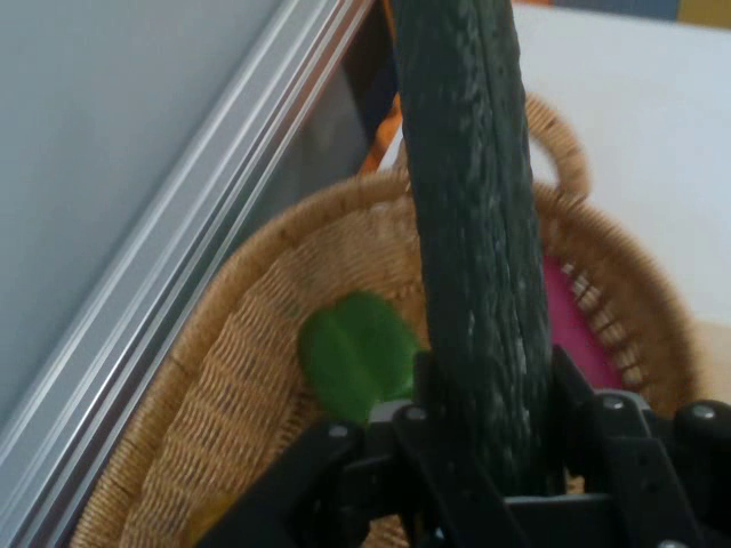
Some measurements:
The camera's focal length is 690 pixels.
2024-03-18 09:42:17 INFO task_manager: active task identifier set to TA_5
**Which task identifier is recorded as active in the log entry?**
TA_5

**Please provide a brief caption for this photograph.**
Robotic gripper working above a basket

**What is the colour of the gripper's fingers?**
Black

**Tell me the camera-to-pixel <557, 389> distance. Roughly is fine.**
Roughly 15 centimetres

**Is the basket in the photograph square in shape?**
No, the basket is round rather than square.

